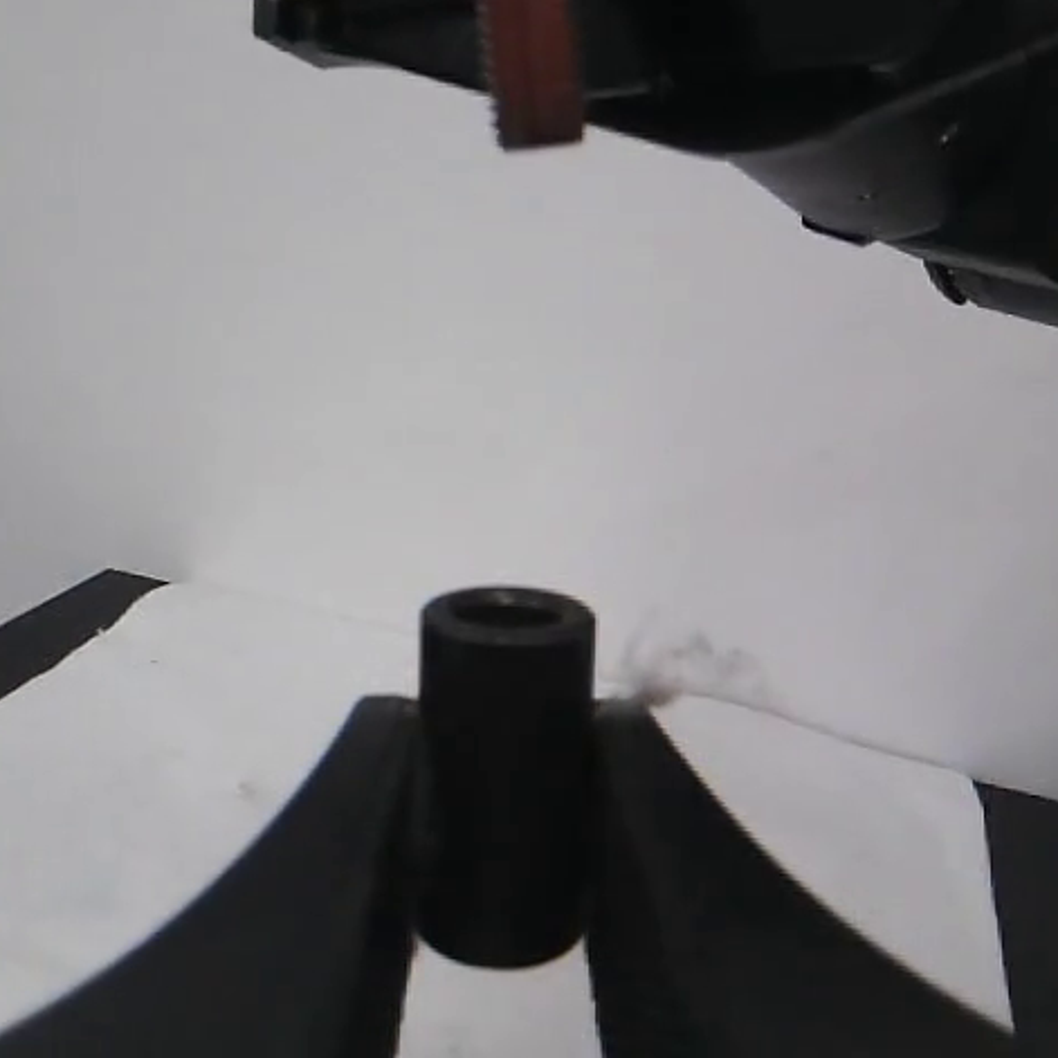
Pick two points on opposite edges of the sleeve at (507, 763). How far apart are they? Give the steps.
Physical span ≈ 3.6 cm
Edges: (507, 587), (507, 967)
Span in the image = 967 − 587 = 380 px
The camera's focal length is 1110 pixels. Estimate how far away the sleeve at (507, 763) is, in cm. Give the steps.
Distance = focal length × physical span ÷ span in the image = 1110 × 3.6 ÷ 380 = 10.5 cm
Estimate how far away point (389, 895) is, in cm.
9.5
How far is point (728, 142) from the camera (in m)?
0.164
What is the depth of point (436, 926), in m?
0.107
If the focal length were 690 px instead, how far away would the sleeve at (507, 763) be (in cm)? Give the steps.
Distance = focal length × physical span ÷ span in the image = 690 × 3.6 ÷ 380 = 6.5 cm
